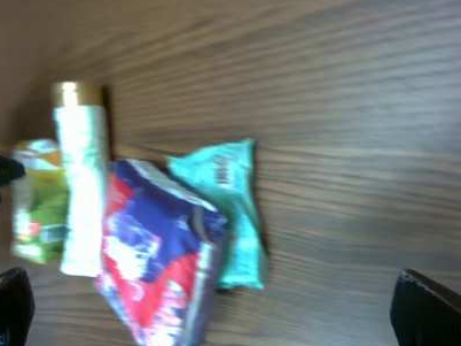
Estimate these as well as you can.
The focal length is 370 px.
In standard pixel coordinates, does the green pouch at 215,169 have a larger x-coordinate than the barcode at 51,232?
yes
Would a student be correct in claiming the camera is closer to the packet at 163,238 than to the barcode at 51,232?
yes
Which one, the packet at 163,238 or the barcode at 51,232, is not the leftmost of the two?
the packet
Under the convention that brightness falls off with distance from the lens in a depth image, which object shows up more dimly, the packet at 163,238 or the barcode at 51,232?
the barcode
